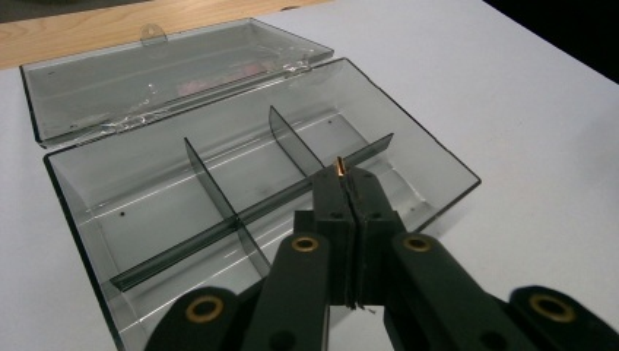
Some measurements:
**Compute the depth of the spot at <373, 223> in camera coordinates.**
8 cm

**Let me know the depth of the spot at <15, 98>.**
21 cm

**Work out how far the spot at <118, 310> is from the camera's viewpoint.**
12 cm

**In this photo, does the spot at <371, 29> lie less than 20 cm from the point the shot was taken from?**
Nope

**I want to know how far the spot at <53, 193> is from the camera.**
18 cm

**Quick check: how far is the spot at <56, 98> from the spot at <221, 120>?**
11 cm

